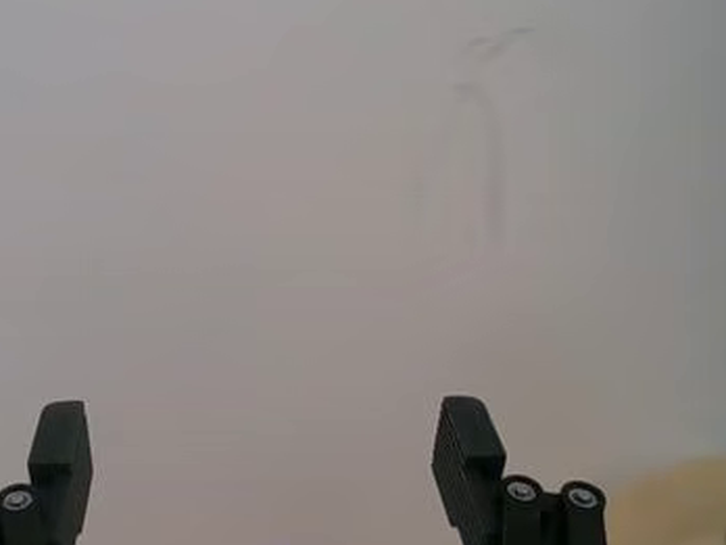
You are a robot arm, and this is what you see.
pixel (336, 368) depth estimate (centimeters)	53.6
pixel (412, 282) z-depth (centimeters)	57.5
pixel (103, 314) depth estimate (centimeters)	43.7
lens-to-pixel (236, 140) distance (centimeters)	48.8
